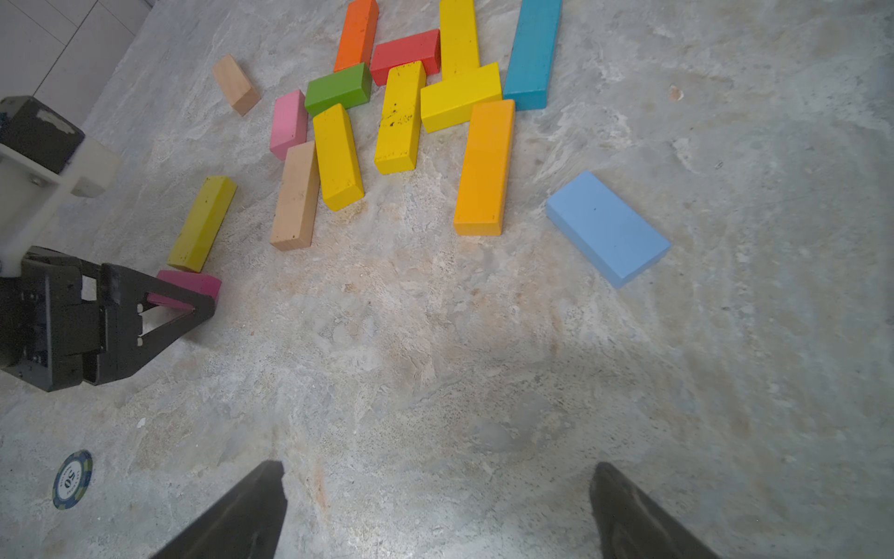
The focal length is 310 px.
left/right + up/down from the gripper axis to the pink block at pixel (290, 113)
Options: right: 14.1 centimeters, up: 9.9 centimeters | right: 14.1 centimeters, down: 9.9 centimeters | left: 14.1 centimeters, up: 9.9 centimeters | left: 14.1 centimeters, down: 9.9 centimeters
Answer: left: 14.1 centimeters, up: 9.9 centimeters
Ignoring left-right and up-down, how far ahead of the fingers along the gripper's axis is the pink block at pixel (290, 113)?
Options: 27.9 centimeters | 50.1 centimeters
Answer: 27.9 centimeters
Hey, is the light blue block at pixel (606, 229) within 35 centimeters of your fingertips right now?
Options: Yes | No
Answer: Yes
